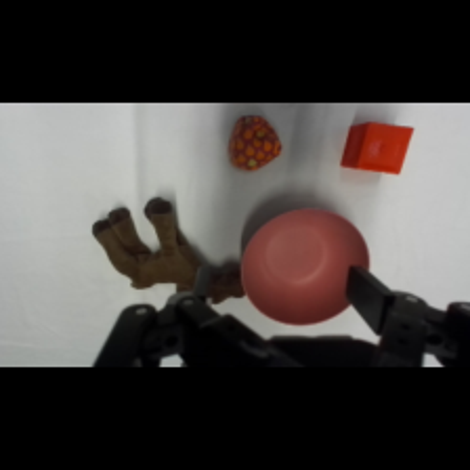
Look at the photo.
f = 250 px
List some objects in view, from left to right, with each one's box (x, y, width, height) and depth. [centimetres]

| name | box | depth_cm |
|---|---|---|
| brown stuffed animal | [92, 197, 151, 107] | 36.2 |
| red patterned toy strawberry | [229, 115, 52, 55] | 31.0 |
| red block | [342, 124, 71, 50] | 31.6 |

